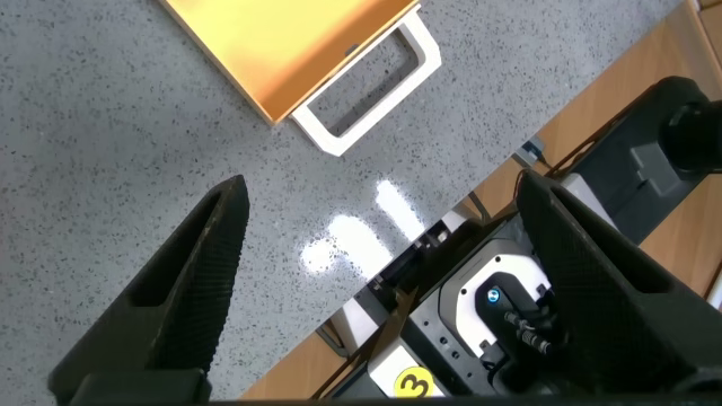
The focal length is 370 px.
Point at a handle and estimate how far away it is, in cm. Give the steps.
Pixel: (332, 144)
Edge pixels: (311, 138), (429, 32)
Size in the image = √((429 − 311)² + (138 − 32)²) = 159 px
Physical size ≈ 14.6 cm
Depth = focal length × physical size / size in the image = 370 × 14.6 / 159 = 34.0 cm
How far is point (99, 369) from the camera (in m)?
0.061
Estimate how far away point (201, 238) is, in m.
0.087
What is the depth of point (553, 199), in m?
0.099
